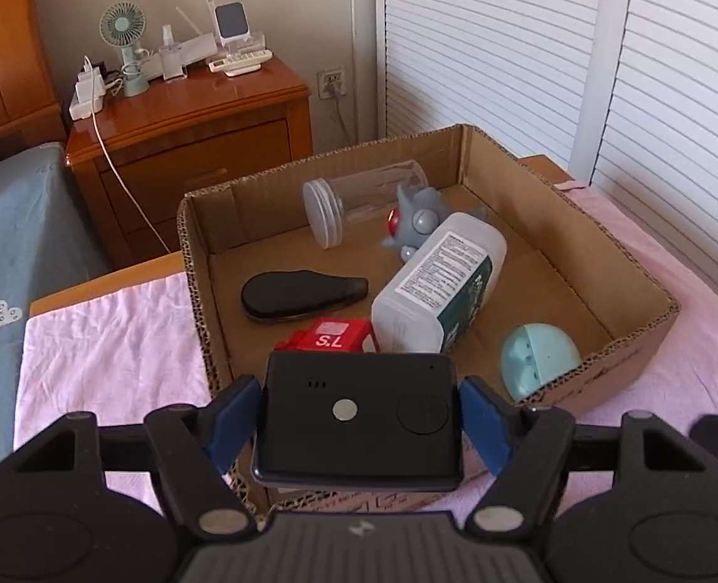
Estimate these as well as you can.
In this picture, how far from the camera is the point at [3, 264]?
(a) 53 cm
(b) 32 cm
(a) 53 cm
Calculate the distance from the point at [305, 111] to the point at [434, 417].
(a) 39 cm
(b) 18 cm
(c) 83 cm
(c) 83 cm
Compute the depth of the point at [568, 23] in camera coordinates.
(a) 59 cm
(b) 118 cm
(a) 59 cm
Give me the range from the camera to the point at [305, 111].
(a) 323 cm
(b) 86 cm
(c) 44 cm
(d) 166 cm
(b) 86 cm
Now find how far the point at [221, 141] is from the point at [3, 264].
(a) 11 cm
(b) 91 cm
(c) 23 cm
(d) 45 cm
(d) 45 cm
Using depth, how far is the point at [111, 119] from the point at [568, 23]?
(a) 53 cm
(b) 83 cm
(b) 83 cm
